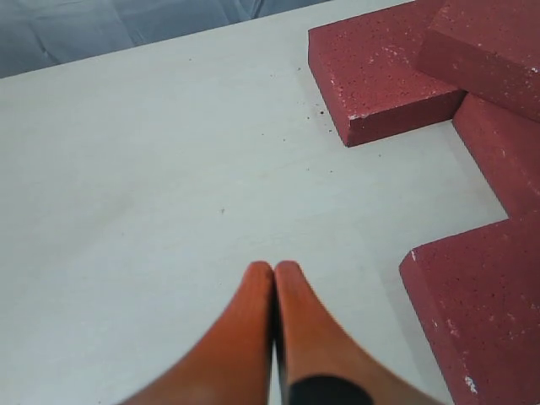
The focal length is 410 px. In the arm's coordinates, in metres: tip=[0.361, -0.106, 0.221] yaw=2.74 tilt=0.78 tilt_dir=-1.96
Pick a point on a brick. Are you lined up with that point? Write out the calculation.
Brick: pixel (377, 97)
Going straight down, the gripper lands at: (274, 344)
Gap right in the picture ≈ 0.094 m
Gap up in the picture ≈ 0.205 m
Picture right, in the arm's axes = (cos(yaw), sin(yaw)) = (cos(2.74), sin(2.74)) = (-0.920, 0.391)
Picture up, in the arm's axes = (-sin(yaw), cos(yaw)) = (-0.391, -0.920)
Move = gap right × picture right + gap up × picture up = 0.094 × (-0.920, 0.391) + 0.205 × (-0.391, -0.920) = (-0.167, -0.152) m
Goal = tip + move = (0.361, -0.106) + (-0.167, -0.152) = (0.194, -0.258) m
Length of the move = √((-0.167)² + (-0.152)²) = 0.226 m
Lined up (within 0.02 m)? 0.226 ≥ 0.02, so no
